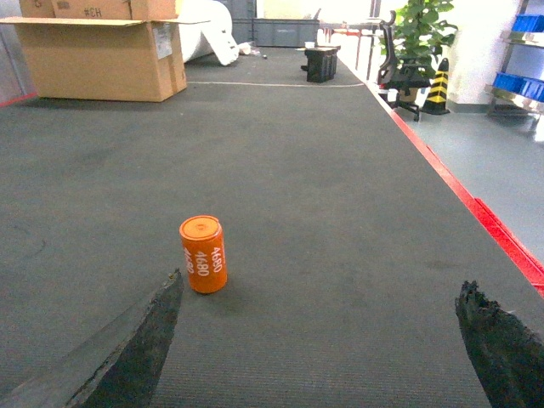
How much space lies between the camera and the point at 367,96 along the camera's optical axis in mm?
1290

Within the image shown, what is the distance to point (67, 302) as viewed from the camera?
15.16 inches

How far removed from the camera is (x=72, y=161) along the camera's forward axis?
2.393 feet

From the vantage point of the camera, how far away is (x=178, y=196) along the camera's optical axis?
0.600 m

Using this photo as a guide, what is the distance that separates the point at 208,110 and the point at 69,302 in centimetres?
82.6

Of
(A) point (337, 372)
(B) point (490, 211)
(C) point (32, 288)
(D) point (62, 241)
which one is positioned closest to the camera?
(A) point (337, 372)

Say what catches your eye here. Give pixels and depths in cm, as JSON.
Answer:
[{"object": "orange cap", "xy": [202, 255], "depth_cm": 36.5}]

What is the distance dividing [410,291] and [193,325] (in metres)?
0.254

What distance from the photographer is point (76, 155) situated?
2.504ft

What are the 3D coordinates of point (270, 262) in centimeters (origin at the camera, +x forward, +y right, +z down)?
(44.7, -0.9, 6.6)

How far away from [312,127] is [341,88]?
55.5 cm

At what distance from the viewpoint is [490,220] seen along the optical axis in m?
0.552

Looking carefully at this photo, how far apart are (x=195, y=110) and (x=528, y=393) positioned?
1137 millimetres

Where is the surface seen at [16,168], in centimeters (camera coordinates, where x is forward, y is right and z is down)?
(69.6, -53.4, -8.9)

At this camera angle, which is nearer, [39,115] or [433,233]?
[433,233]

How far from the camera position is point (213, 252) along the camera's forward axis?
1.212ft

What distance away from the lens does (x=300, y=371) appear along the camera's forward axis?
319mm

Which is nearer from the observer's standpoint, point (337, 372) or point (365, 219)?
point (337, 372)
